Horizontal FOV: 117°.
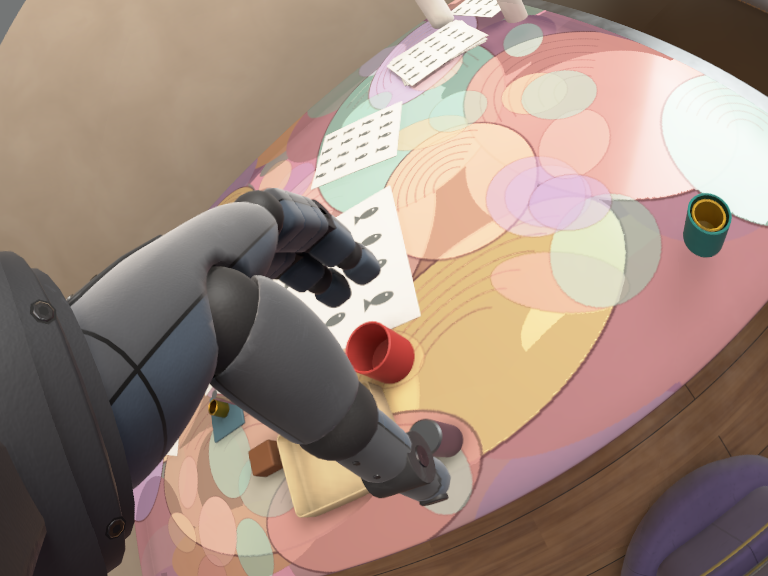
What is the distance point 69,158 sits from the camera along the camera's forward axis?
1112 mm

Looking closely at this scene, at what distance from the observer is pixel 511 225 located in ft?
1.586

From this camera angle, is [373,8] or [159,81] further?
[373,8]

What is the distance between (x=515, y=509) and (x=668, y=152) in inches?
38.46

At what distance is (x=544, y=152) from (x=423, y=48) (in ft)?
1.728

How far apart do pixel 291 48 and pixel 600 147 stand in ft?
4.065

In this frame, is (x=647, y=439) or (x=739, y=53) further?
(x=647, y=439)

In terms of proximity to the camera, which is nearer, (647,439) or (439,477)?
(439,477)

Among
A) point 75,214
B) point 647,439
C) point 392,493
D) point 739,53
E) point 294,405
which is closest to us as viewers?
point 294,405

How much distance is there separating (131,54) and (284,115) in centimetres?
69.0

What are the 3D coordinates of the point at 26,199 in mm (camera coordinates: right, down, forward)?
(-1607, -398, 1109)

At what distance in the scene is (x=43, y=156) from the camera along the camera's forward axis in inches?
40.97

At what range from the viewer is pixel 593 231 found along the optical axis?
412mm

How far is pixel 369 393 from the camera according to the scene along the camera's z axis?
0.094 meters

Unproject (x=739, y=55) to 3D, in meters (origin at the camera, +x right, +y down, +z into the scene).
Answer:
(0.775, -0.507, 0.436)

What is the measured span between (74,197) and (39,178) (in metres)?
0.201

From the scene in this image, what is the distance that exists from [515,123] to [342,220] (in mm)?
354

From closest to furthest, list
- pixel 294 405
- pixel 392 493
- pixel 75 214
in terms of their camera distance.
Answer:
pixel 294 405
pixel 392 493
pixel 75 214

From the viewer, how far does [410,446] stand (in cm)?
10.0

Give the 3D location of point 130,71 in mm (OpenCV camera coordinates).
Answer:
(-946, -808, 1012)

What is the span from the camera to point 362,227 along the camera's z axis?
645 mm

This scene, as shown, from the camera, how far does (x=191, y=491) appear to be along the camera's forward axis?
2.035 ft

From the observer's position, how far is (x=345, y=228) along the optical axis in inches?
6.53
